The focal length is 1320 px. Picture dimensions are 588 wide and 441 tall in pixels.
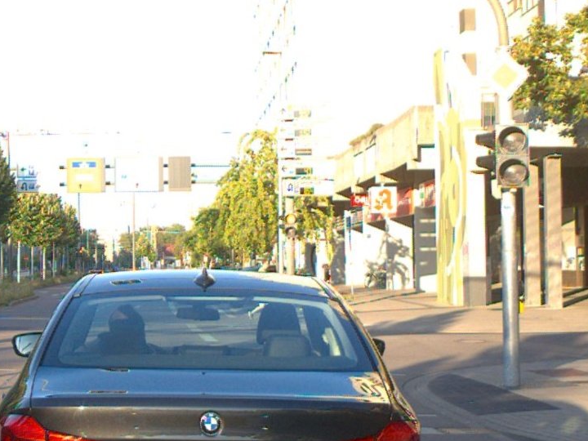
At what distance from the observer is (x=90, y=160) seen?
74446mm

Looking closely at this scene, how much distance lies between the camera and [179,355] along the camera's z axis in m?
4.97

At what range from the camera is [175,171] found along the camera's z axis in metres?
74.8

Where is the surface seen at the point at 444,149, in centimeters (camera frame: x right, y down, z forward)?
(501, -229, 4538)

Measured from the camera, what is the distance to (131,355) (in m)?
4.91

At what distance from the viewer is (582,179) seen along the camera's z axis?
52.5 m

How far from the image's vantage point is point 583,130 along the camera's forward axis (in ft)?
124

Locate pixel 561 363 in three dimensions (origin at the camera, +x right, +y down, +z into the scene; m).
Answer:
(3.88, 2.00, 19.92)

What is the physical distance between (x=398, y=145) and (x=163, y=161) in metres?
25.5

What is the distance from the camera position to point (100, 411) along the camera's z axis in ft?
15.0

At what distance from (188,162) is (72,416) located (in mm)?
70818

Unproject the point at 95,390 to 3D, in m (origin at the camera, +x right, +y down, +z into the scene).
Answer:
(-0.72, 0.59, 4.73)

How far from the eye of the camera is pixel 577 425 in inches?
487

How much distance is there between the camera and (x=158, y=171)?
2931 inches

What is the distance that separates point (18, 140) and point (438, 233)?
34.4 m
